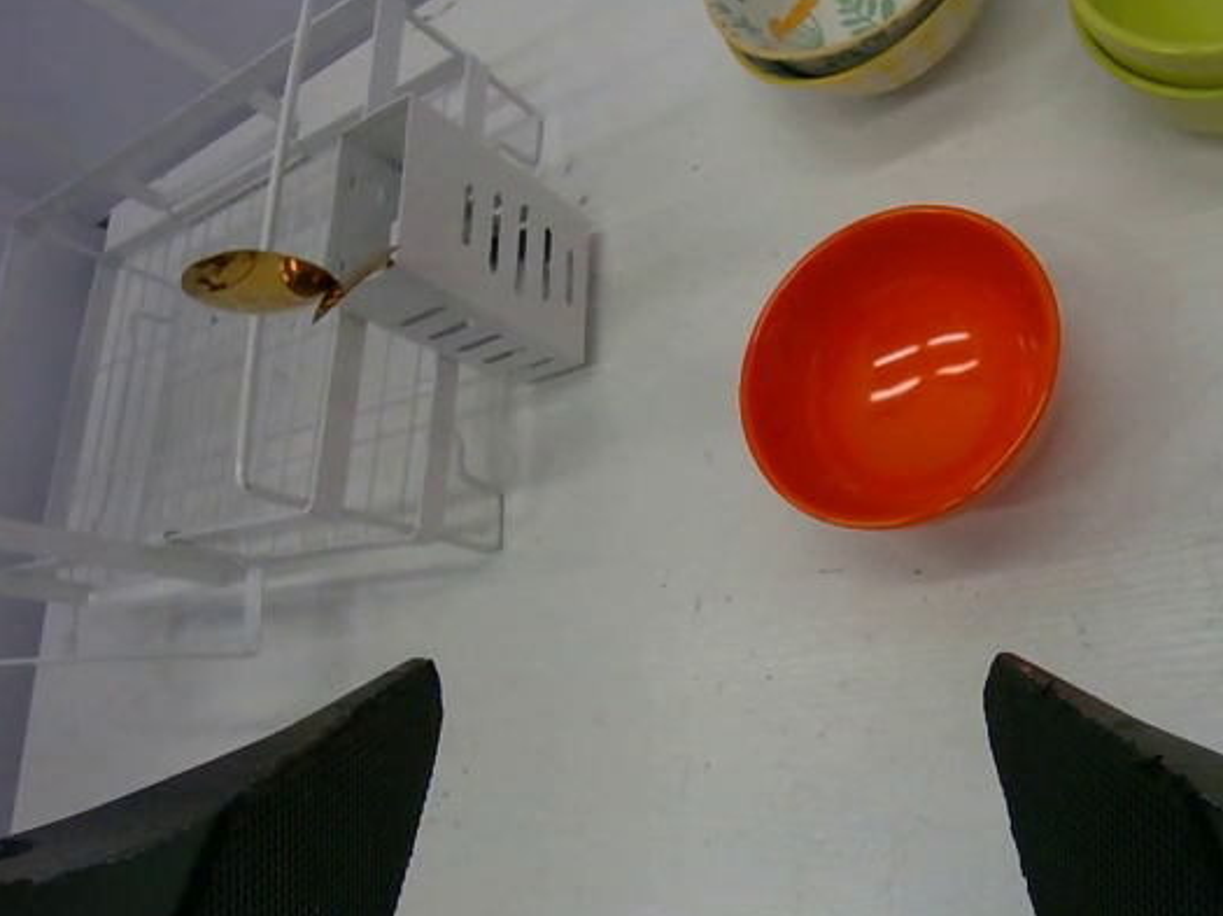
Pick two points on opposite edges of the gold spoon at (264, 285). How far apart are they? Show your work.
Actual size: about 5.8 cm
Endpoints: (182, 285), (357, 285)
Size in pixels = 357 - 182 = 175 px
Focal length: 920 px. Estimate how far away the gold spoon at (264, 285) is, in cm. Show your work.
Distance from the camera = focal length * actual size / size in pixels = 920 * 5.8 / 175 = 30.5 cm
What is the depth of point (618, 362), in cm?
44.1
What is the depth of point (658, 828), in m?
0.377
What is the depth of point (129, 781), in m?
0.610
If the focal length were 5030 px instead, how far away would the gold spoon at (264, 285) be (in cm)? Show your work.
Distance from the camera = focal length * actual size / size in pixels = 5030 * 5.8 / 175 = 166.7 cm
